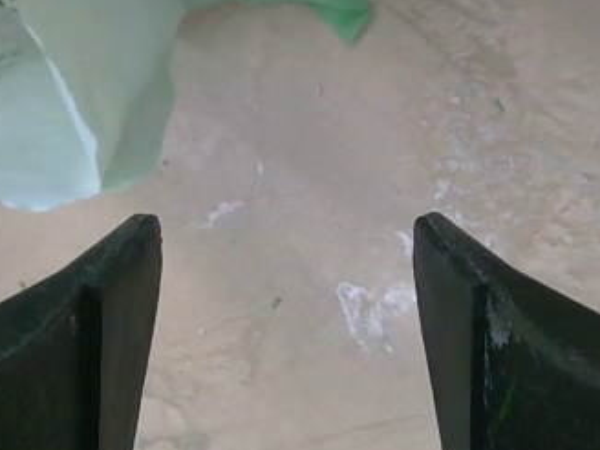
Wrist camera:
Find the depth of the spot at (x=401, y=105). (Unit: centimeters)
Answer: 30.4
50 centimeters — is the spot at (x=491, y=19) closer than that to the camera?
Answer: yes
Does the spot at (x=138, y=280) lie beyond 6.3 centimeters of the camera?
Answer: yes
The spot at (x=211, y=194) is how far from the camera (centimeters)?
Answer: 34.6
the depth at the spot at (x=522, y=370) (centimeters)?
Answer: 8.2
